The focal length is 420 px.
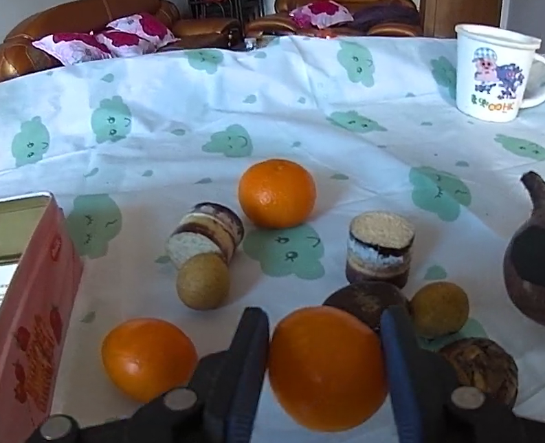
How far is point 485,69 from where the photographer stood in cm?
37.9

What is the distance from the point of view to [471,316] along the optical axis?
0.183 m

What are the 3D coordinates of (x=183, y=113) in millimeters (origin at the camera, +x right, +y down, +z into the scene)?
(-94, -110, 421)

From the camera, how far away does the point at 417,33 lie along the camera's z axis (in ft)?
10.448

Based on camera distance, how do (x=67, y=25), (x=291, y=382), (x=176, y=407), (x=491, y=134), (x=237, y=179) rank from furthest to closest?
(x=67, y=25), (x=491, y=134), (x=237, y=179), (x=291, y=382), (x=176, y=407)

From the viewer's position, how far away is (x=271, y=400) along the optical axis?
15.6 centimetres

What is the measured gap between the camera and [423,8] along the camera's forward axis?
148.14 inches

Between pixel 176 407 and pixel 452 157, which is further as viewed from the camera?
pixel 452 157

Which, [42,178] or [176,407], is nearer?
[176,407]

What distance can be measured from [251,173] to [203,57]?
0.246 m

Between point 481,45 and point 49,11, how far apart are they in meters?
2.939

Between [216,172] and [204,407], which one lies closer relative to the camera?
[204,407]

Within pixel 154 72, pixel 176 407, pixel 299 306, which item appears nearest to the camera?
pixel 176 407

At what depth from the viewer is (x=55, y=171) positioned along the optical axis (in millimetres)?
343

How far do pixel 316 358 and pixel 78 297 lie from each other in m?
0.157

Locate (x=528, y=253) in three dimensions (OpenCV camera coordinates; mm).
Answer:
(85, 11, 121)

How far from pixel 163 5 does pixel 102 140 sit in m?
3.619

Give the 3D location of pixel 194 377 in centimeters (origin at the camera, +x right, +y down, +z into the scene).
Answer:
(-1.8, 3.5, 9.0)

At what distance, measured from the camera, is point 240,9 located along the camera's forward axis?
3.764 metres

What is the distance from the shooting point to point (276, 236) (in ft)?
0.817

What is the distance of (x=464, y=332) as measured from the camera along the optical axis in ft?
0.576

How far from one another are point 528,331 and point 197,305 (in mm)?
159

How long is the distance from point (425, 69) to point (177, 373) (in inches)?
18.26
